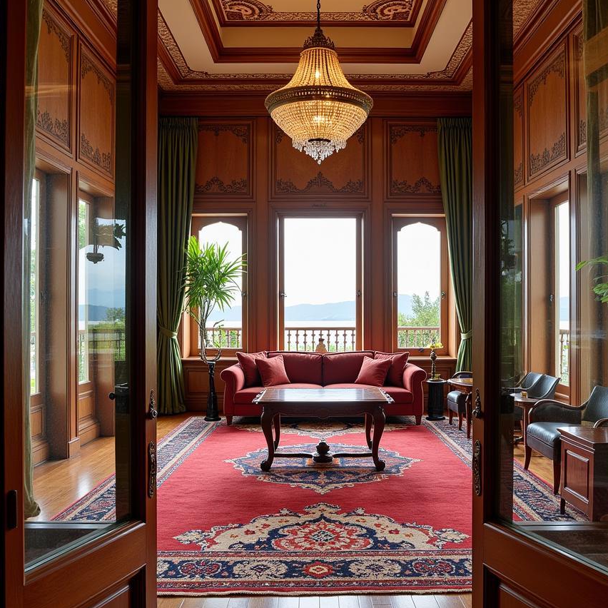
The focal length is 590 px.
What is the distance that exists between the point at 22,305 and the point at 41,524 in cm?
53

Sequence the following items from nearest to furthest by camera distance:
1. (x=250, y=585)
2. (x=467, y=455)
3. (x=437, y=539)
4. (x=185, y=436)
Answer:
1. (x=250, y=585)
2. (x=437, y=539)
3. (x=467, y=455)
4. (x=185, y=436)

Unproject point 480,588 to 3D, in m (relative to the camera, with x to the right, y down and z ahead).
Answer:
(0.52, 0.83, 1.70)

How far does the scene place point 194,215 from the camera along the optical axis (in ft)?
24.4

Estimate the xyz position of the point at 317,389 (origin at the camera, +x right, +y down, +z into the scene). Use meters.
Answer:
(0.13, 0.78, 5.30)

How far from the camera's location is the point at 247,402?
6277mm

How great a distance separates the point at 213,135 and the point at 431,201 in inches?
112

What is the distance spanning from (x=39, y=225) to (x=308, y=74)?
405 cm

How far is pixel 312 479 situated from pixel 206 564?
5.09ft

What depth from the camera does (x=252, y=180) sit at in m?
7.31

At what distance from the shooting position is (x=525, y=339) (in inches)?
67.0

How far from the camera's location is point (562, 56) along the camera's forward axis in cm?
159

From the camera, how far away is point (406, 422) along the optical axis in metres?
6.63

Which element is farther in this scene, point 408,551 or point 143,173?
point 408,551

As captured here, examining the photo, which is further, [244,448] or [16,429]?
[244,448]

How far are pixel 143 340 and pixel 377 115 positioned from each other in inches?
246

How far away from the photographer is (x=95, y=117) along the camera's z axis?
173cm

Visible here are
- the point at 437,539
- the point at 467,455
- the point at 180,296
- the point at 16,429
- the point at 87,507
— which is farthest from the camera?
the point at 180,296

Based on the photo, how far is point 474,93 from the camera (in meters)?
1.79

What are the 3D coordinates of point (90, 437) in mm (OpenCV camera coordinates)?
(-568, 356, 1585)

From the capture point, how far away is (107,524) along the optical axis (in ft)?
5.38

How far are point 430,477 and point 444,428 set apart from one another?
1.97 meters

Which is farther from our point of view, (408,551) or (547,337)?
(408,551)
